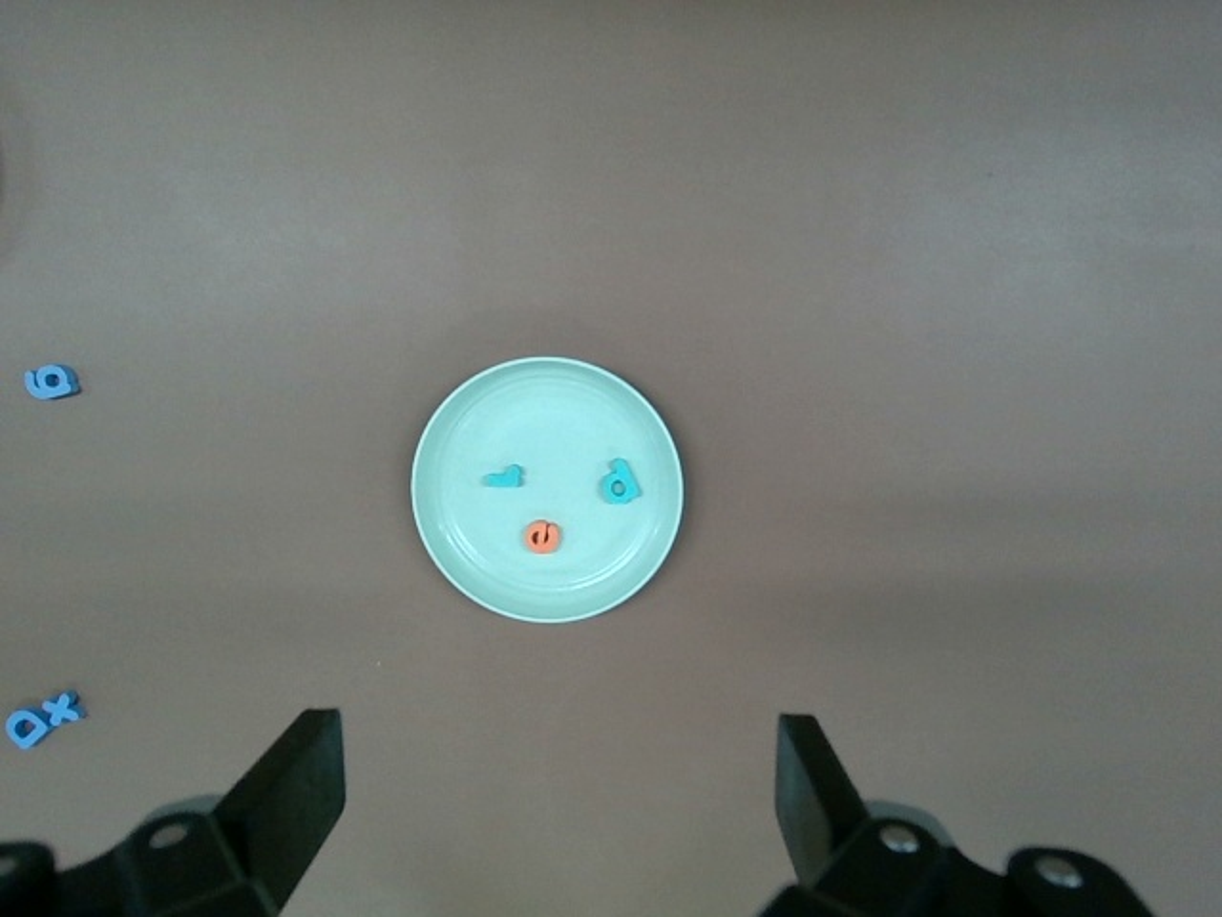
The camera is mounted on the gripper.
Give me the width of the blue plate @ (545,444), please. (Unit: millimeters)
199mm
Estimate how far from the lens the blue plate @ (545,444) is. (Unit: millimeters)
554mm
